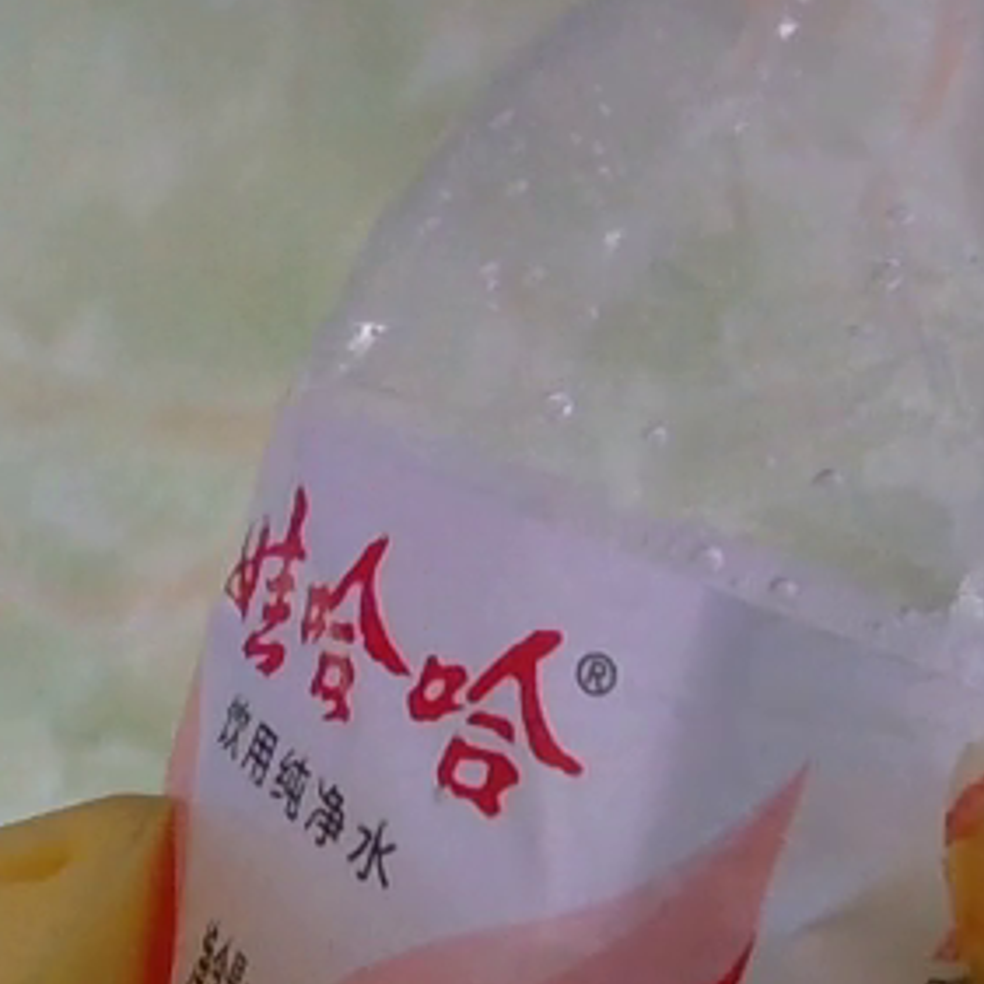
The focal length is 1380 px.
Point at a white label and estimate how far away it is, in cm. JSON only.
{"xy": [562, 894], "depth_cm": 7.0}
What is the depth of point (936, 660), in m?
0.07
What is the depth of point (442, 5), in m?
0.28
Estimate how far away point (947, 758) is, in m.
0.08
